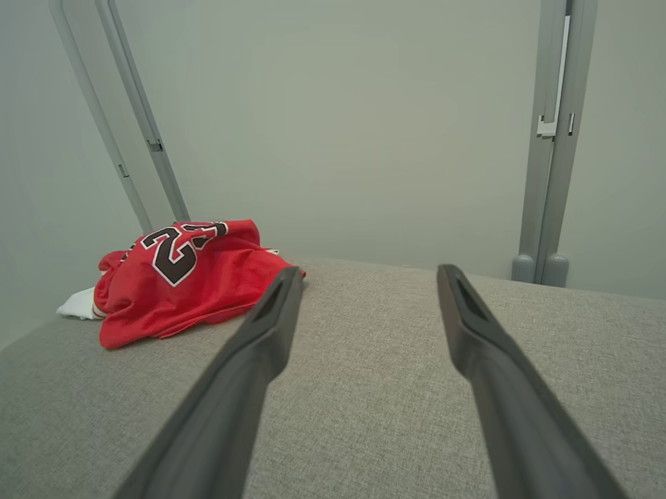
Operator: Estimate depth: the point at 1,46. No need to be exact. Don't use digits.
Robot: sixty-three centimetres
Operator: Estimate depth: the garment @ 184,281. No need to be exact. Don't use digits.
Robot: thirty-five centimetres
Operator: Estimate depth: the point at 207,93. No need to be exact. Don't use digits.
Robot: seventy-four centimetres
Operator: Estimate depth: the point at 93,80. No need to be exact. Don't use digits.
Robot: seventy-seven centimetres
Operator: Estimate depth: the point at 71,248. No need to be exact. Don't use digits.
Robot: seventy-seven centimetres
